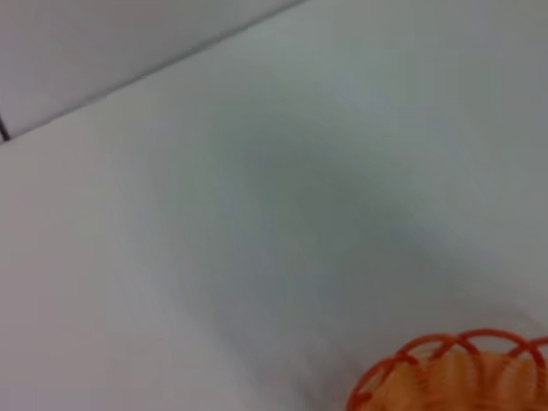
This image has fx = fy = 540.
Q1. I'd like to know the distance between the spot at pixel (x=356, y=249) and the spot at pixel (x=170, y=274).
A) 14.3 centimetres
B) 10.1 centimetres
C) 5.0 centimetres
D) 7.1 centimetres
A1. B)

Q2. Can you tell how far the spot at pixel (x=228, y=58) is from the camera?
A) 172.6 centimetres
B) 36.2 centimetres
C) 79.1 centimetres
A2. B)

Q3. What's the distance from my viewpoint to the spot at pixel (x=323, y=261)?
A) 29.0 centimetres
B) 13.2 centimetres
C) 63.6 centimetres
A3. A)

